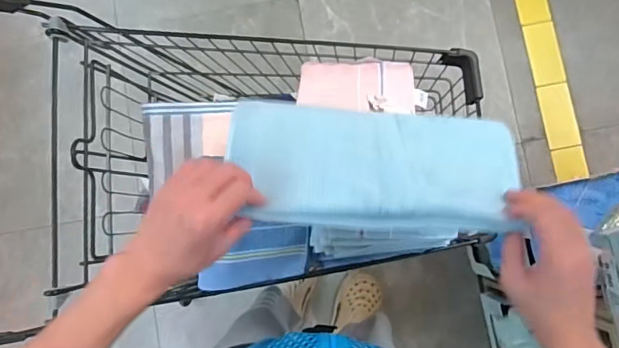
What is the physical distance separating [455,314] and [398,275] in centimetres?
20.0

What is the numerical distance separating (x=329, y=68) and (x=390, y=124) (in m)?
0.28

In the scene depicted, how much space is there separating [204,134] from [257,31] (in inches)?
35.90

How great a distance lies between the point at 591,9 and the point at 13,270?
6.734 ft

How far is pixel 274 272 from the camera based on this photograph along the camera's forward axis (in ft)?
2.29

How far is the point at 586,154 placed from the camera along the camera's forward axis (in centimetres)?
151.6

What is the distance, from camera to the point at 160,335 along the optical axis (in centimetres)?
149.5

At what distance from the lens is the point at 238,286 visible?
2.243 ft

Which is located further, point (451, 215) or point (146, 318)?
point (146, 318)

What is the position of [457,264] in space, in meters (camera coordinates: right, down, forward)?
(0.439, 0.268, 1.387)

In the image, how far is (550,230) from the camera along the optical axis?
0.43 metres

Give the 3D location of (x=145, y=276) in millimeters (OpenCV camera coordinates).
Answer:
(-148, 92, 422)

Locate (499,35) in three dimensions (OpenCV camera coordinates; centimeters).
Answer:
(61.6, -44.8, 152.1)

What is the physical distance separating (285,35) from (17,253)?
112.6 cm

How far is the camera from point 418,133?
545 mm

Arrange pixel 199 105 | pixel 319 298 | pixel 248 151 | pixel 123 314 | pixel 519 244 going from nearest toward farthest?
pixel 123 314 < pixel 519 244 < pixel 248 151 < pixel 199 105 < pixel 319 298

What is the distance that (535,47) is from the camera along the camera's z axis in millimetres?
1508

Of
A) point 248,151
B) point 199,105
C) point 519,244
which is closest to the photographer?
point 519,244

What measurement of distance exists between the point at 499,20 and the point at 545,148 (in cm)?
44.2

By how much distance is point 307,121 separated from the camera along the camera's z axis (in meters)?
0.55

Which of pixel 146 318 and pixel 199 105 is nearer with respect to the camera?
pixel 199 105

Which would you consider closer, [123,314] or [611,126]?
[123,314]

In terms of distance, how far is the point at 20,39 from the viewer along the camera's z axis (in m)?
1.56
